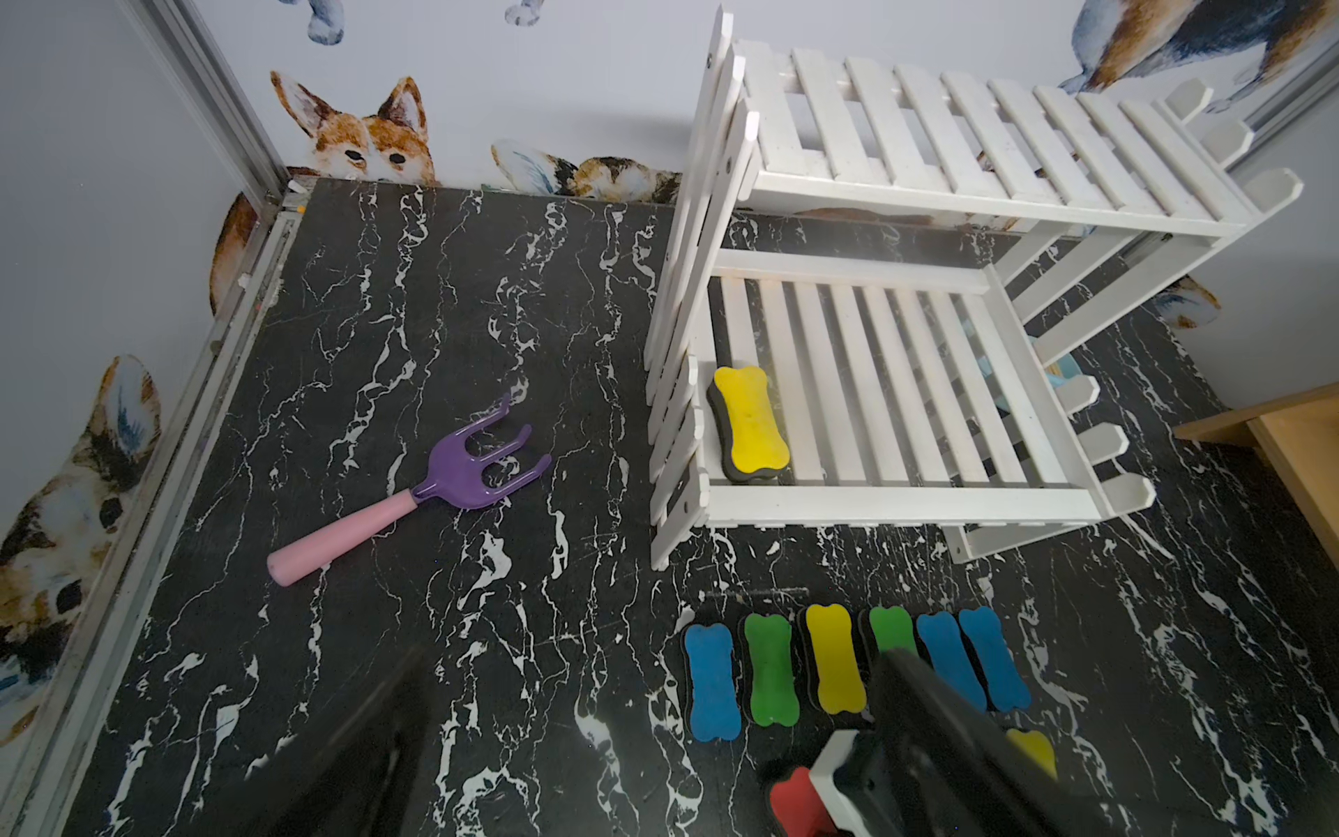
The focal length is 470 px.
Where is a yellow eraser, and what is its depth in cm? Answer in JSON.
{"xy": [755, 455], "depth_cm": 28.3}
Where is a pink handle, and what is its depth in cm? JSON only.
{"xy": [309, 553], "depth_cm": 34.4}
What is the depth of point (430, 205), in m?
0.54
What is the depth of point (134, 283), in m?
0.40
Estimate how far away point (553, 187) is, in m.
0.60
